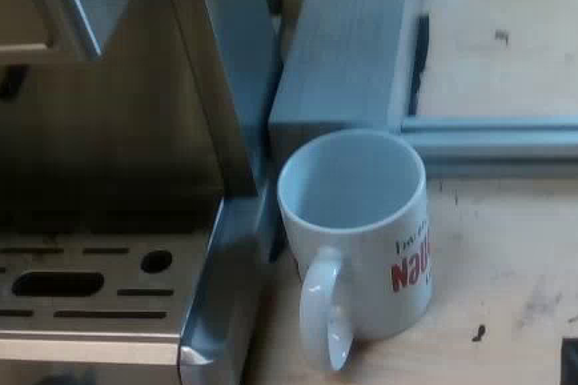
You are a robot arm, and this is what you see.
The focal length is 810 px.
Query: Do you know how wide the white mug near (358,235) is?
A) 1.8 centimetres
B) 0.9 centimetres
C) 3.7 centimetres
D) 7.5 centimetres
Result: D
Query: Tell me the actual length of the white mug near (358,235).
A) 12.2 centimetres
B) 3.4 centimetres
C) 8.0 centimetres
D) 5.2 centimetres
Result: A
